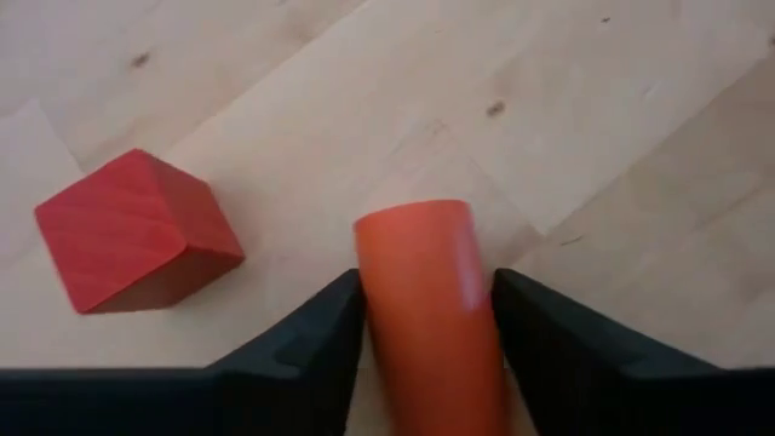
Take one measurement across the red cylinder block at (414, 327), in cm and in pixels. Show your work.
Real size ≈ 2.7 cm
Edges: (372, 336), (490, 313)
Apparent size = sqrt((490 - 372)^2 + (336 - 313)^2) = 120 px
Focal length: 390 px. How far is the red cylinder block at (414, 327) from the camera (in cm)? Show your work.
Depth = focal length * real size / apparent size = 390 * 2.7 / 120 = 8.8 cm
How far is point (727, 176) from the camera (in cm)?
10.3
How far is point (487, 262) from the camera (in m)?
0.105
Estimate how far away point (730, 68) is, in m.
0.107
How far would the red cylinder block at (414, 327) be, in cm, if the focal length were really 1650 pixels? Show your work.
Depth = focal length * real size / apparent size = 1650 * 2.7 / 120 = 37.1 cm
